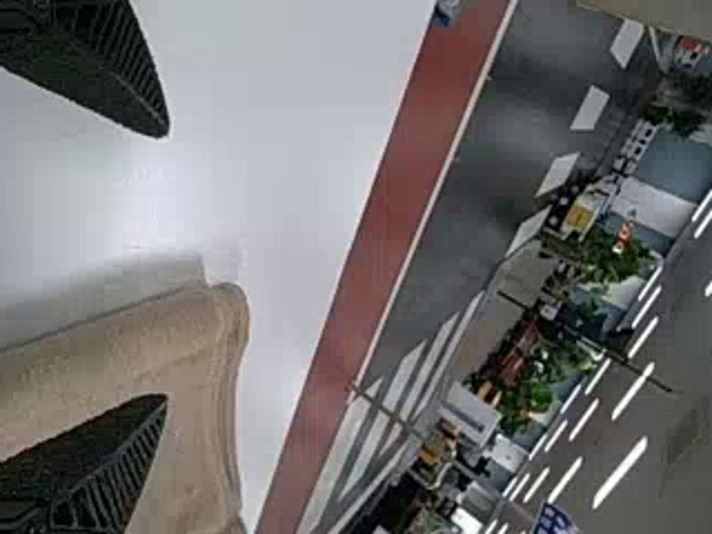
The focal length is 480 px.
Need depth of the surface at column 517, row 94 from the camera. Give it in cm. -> 356.2 cm
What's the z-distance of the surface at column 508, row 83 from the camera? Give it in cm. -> 326.6 cm
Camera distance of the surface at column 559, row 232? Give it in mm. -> 8587 mm
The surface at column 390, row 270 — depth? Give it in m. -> 3.203 m
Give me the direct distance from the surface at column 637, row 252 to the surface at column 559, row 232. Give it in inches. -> 67.7 in
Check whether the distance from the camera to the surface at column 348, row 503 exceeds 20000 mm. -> No
